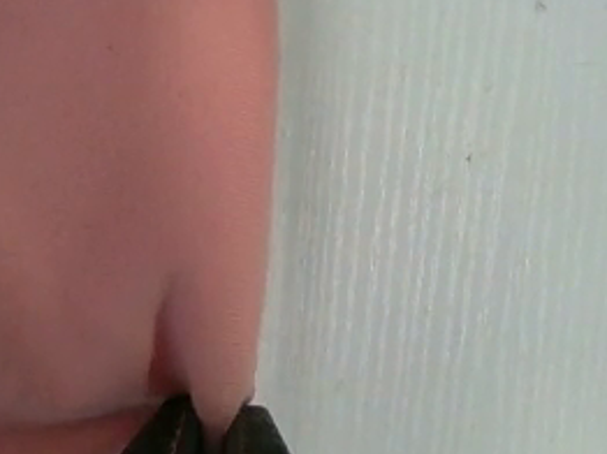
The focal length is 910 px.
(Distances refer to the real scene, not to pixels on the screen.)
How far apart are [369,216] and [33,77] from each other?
7.2 cm

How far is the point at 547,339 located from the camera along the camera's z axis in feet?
0.688

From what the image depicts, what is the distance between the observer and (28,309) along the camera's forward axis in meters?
0.140

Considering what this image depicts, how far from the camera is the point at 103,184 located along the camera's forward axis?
5.55 inches

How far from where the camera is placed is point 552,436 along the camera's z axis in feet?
0.705

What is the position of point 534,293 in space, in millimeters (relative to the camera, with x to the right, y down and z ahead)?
(51, 15, 205)

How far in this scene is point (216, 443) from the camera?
14.9cm

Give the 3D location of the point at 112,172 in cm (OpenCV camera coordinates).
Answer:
(-3.0, -0.8, 14.1)

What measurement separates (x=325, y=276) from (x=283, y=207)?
17mm

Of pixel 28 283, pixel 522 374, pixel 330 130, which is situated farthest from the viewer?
pixel 522 374

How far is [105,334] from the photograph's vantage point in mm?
145

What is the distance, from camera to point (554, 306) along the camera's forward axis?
21.0cm

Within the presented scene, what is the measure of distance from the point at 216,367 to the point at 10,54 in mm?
59

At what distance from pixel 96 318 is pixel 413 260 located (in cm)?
7.1

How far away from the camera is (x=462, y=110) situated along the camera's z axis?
0.189m

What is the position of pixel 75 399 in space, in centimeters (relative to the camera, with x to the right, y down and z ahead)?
(-3.8, 2.8, 14.5)

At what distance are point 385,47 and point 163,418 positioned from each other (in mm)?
85

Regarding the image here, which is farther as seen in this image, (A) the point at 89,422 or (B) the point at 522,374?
(B) the point at 522,374

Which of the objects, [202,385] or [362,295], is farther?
[362,295]

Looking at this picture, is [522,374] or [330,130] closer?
[330,130]

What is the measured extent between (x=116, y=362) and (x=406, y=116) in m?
0.076

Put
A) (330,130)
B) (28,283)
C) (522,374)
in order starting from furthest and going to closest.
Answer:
1. (522,374)
2. (330,130)
3. (28,283)

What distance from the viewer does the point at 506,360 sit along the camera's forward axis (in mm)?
204
